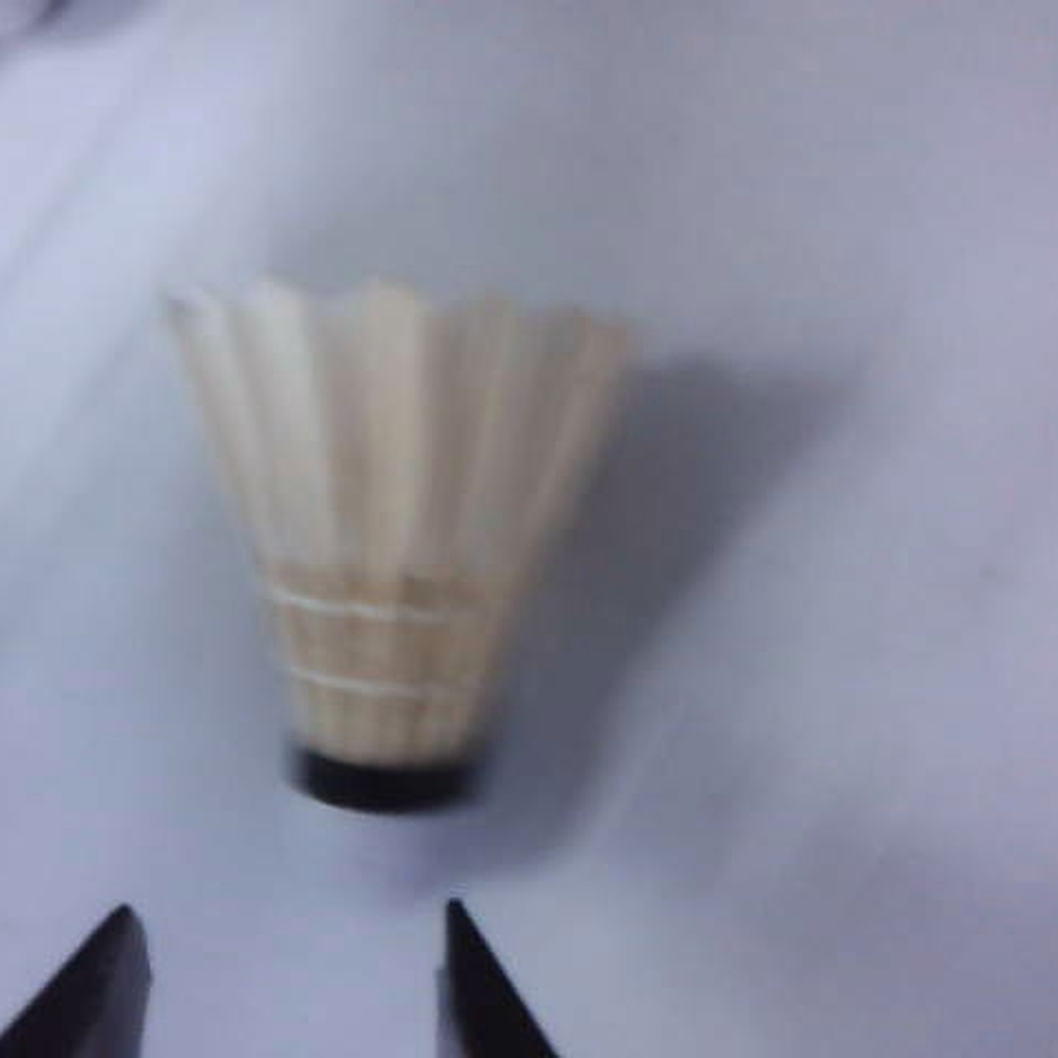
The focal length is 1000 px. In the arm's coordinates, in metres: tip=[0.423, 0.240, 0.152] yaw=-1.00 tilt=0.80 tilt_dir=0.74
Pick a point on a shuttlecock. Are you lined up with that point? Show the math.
Shuttlecock: pixel (406, 441)
Spot straight below the gripper: (405, 861)
Error right in the image ≈ 0.007 m
Error up in the image ≈ 0.053 m
Image right, in the arm's axes = (cos(yaw), sin(yaw)) = (cos(-1.00), sin(-1.00)) = (0.540, -0.841)
Image up, in the arm's axes = (-sin(yaw), cos(yaw)) = (0.841, 0.540)
Move = error right × image right + error up × image up = 0.007 × (0.540, -0.841) + 0.053 × (0.841, 0.540) = (0.048, 0.023) m
New position = tip + move = (0.423, 0.240) + (0.048, 0.023) = (0.471, 0.263) m
Length of the move = √(0.048² + 0.023²) = 0.053 m
Lined up (within 0.02 m)? 0.053 ≥ 0.02, so no
